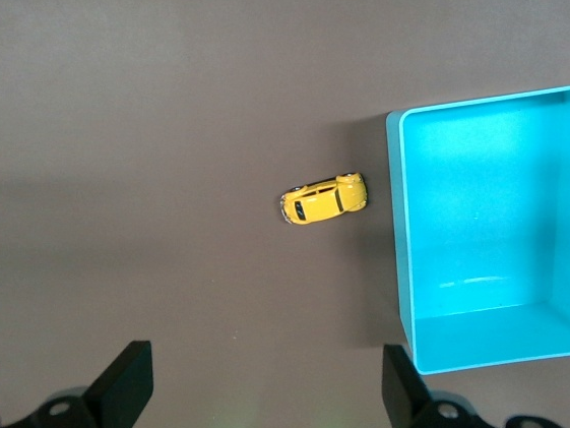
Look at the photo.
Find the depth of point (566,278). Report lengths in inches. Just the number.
20.5
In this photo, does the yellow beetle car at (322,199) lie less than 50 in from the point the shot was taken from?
yes
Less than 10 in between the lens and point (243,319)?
no
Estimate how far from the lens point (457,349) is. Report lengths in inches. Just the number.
20.0
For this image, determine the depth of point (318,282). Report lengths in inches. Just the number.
21.8
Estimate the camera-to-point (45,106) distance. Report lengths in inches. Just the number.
18.8
